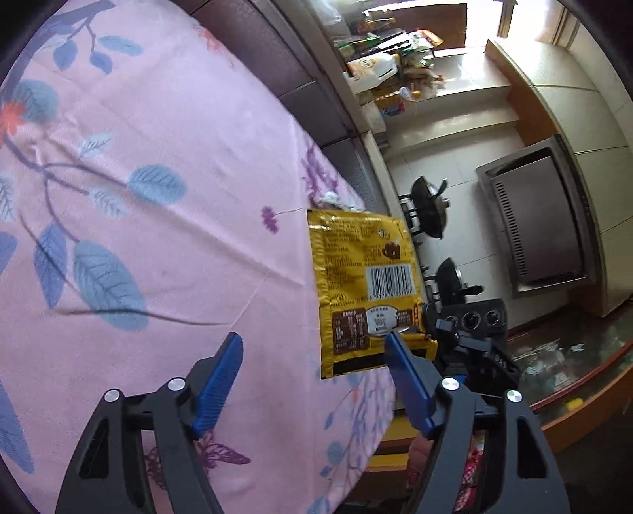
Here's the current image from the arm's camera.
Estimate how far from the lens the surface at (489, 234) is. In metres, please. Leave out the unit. 1.103
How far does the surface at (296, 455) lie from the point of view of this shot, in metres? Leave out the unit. 0.149
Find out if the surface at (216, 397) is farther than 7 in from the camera No
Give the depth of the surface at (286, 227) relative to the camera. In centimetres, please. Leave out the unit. 22.2
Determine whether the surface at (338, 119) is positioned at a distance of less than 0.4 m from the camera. No
